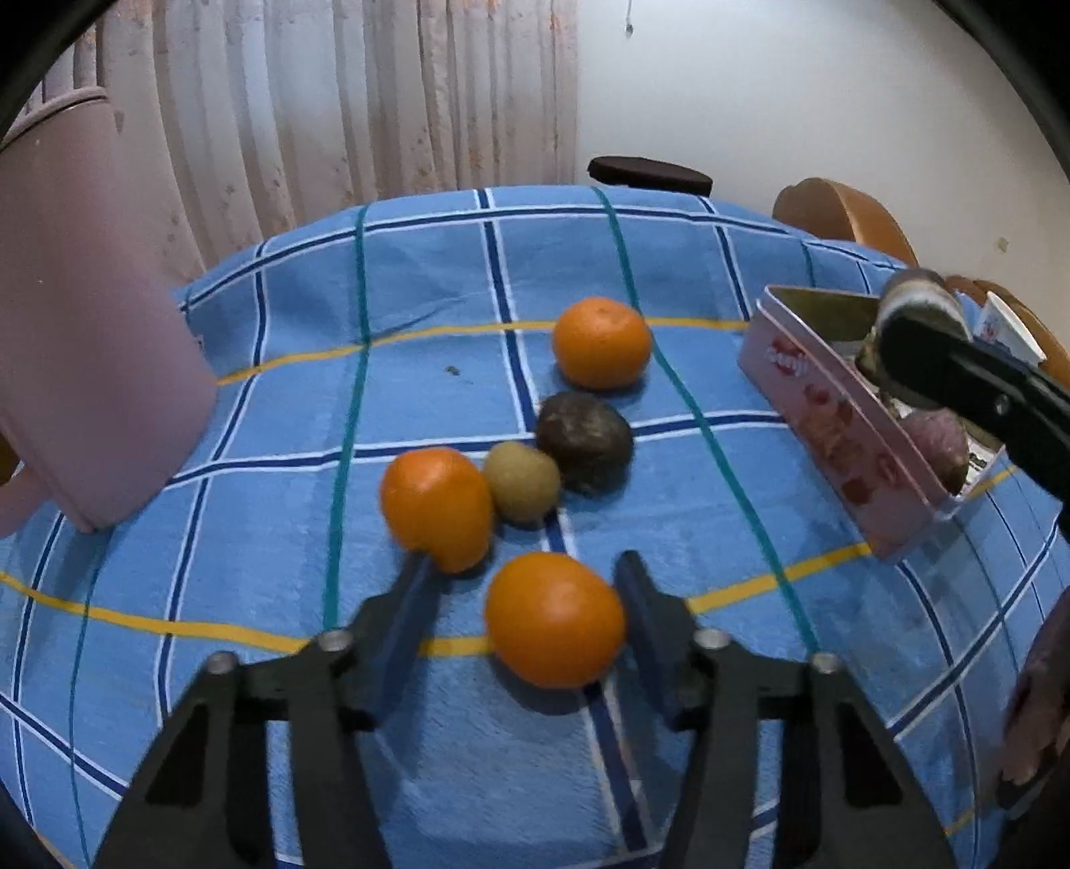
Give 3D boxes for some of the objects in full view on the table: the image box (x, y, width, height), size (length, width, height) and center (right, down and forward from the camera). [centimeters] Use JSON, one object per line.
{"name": "small tan round fruit", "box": [483, 441, 78, 84], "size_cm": [2.4, 2.2, 2.0], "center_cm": [-0.4, 1.9, 13.9]}
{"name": "dark brown round fruit", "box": [536, 391, 98, 104], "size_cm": [3.4, 3.0, 2.4], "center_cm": [1.7, 0.5, 15.0]}

